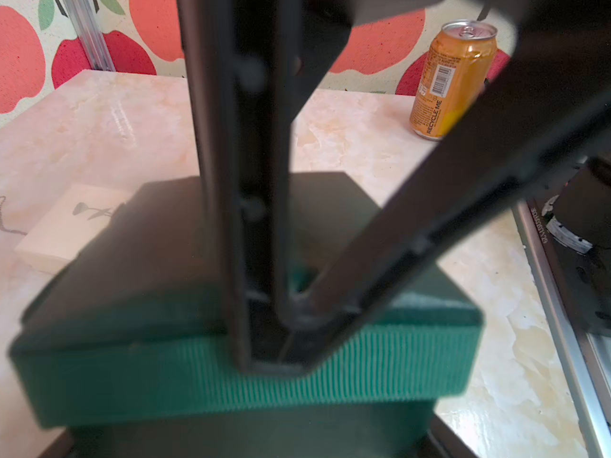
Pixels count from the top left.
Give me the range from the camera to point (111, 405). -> 0.056 m
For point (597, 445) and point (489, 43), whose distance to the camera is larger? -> Point (489, 43)
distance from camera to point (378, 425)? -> 0.076 m
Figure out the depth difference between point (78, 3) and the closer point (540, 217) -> 0.192 m
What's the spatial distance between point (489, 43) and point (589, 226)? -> 0.191 m
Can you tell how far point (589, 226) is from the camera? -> 0.308 m
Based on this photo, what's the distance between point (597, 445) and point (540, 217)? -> 0.185 m
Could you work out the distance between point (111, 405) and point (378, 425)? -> 0.056 m
